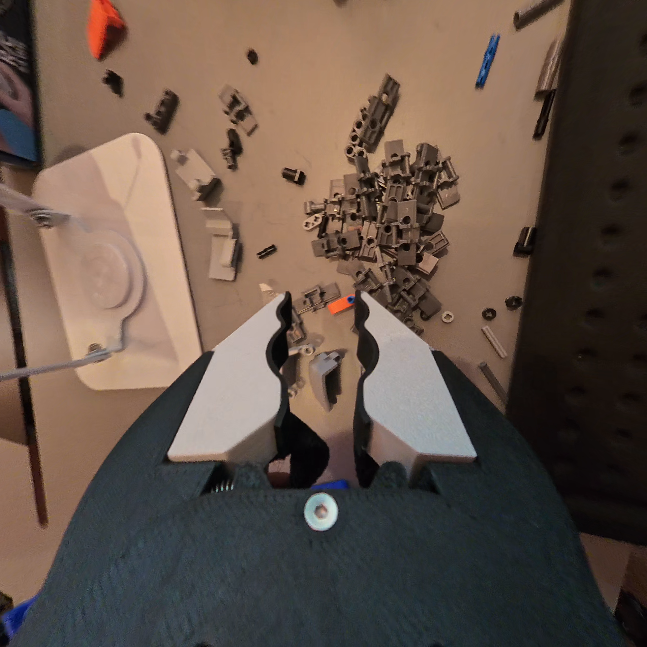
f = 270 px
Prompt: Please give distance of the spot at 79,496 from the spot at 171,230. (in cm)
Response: About 35.1 centimetres.

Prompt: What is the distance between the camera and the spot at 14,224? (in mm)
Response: About 296 millimetres.

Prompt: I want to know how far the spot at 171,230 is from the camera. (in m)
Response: About 0.238 metres.

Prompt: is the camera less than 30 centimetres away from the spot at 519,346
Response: Yes.

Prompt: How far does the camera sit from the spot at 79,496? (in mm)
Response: About 333 millimetres.

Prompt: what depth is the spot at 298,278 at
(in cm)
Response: About 21.6 centimetres.

